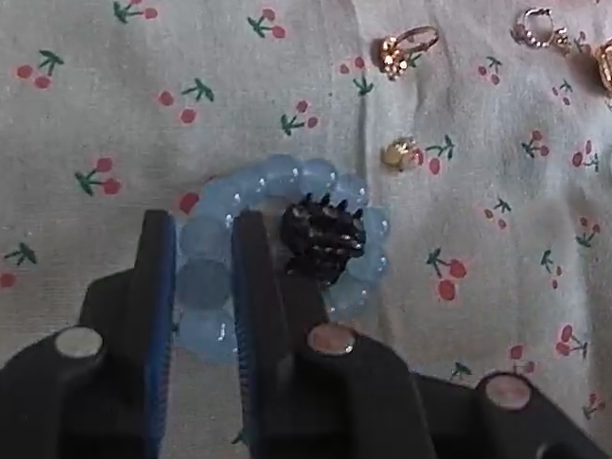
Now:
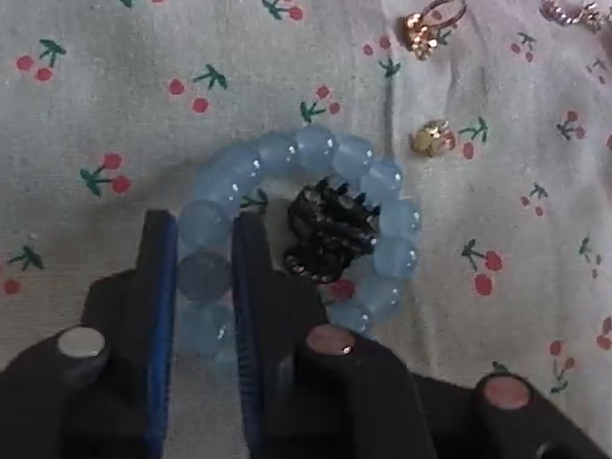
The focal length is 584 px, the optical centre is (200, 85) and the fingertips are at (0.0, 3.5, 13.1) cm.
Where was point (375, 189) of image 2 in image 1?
[350, 200]
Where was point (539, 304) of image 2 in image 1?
[500, 310]
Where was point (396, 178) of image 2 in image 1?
[362, 192]
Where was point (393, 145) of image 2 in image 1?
[365, 158]
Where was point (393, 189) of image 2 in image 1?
[361, 201]
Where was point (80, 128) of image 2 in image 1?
[76, 133]
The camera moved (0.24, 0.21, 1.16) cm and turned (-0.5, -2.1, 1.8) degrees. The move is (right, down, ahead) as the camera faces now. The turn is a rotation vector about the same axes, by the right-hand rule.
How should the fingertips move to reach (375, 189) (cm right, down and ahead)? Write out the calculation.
In image 1: (350, 200)
Lens distortion: small
With the camera's turn undone = (350, 200) rotated by (0.5, 2.1, -1.8) degrees = (376, 191)
Disparity in y = 191 − 189 = 2 px, too small to triangulate
Estimated depth ≈ 14.0 cm
Right of the camera ≈ 4.4 cm
Down from the camera ≈ 2.6 cm
Offset = (right, down, depth) − fingertips = (4.4, 2.6, 14.0) − (0.0, 3.5, 13.1) = (4.4, -0.9, 0.9) cm
Between the fingers? maybe
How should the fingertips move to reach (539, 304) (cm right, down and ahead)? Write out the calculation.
In image 1: (500, 310)
Lens distortion: too large to triangulate
Estimated depth ≈ 14.7 cm
Right of the camera ≈ 10.4 cm
Down from the camera ≈ 6.7 cm
Offset = (right, down, depth) − fingertips = (10.4, 6.7, 14.7) − (0.0, 3.5, 13.1) = (10.4, 3.2, 1.6) cm
Between the fingers? no
